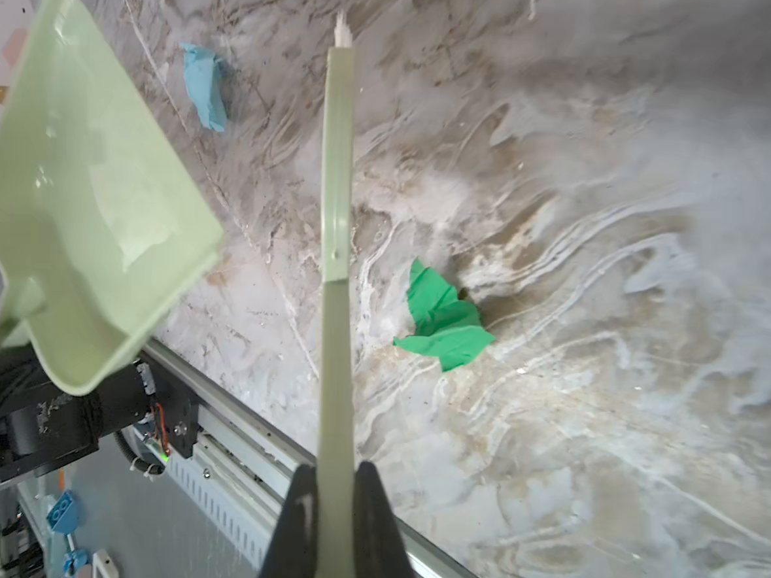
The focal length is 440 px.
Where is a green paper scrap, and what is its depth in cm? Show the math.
Position in the image: (451, 335)
Opposite edges: (410, 351), (458, 295)
Apparent span = sqrt((458 - 410)^2 + (351 - 295)^2) = 74 px
Real span: about 4.2 cm
Distance = focal length * real span / apparent span = 440 * 4.2 / 74 = 25.0 cm
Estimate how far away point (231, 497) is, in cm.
42.6
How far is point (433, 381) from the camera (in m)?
0.277
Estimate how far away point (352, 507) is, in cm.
8.1
